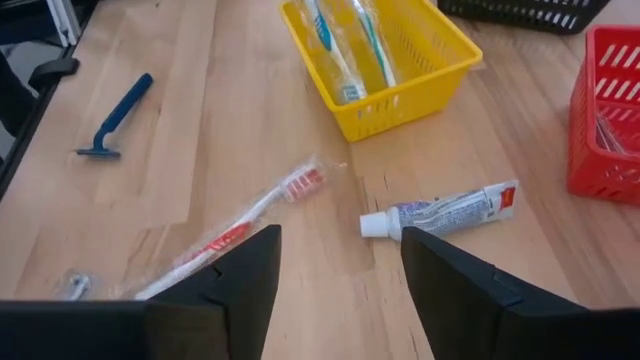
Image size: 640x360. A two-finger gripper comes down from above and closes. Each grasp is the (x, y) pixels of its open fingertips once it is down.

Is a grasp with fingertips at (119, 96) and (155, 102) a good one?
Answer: Yes

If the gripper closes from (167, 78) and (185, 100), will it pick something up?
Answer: No

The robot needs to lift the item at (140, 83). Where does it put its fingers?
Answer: [[108, 109], [145, 122]]

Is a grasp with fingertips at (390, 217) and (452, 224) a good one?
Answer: No

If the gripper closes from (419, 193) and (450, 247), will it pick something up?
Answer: Yes

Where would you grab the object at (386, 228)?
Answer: [[427, 191], [444, 251]]

